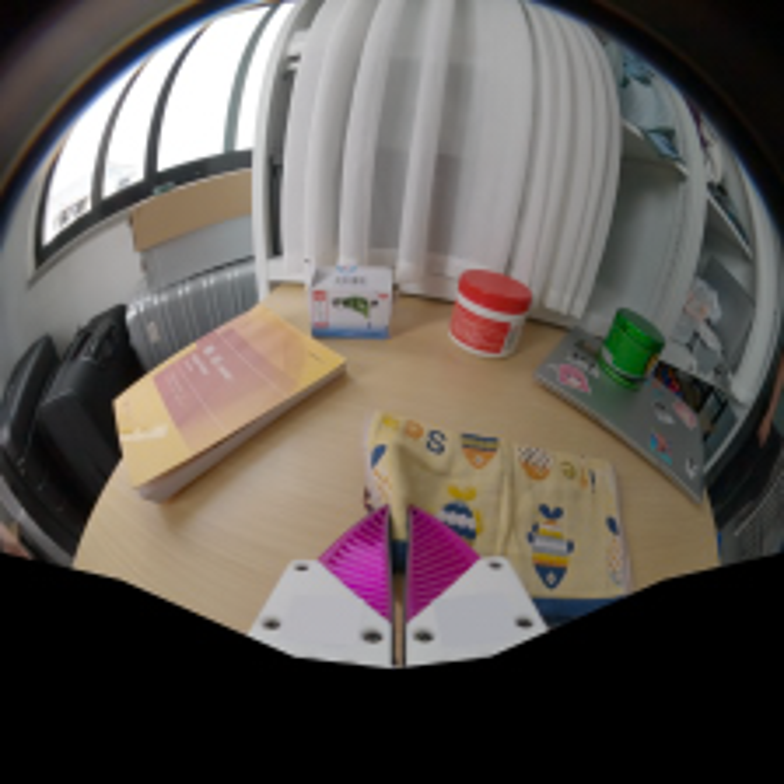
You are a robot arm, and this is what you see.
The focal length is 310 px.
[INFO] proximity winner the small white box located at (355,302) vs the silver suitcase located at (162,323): the small white box
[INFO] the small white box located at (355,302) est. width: 0.10 meters
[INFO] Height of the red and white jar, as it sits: 0.09 meters
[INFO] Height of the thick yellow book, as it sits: 0.03 meters
